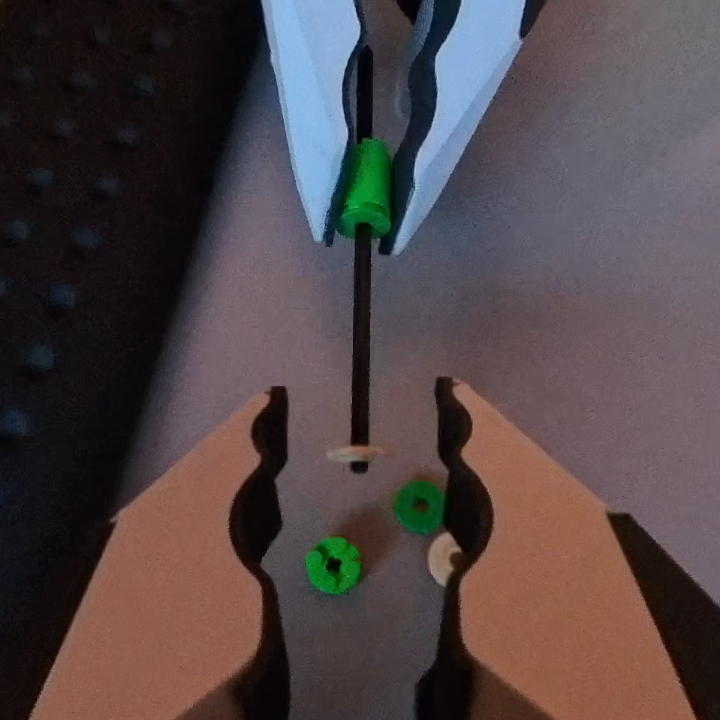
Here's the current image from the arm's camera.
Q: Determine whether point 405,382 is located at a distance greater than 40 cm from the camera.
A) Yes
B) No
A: B
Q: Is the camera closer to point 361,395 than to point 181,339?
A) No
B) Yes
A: B
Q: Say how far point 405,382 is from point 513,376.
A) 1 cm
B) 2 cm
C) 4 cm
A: C
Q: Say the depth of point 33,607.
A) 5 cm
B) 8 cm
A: B
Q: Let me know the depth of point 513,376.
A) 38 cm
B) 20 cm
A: B
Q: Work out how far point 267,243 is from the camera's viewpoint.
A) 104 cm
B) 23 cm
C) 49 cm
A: B
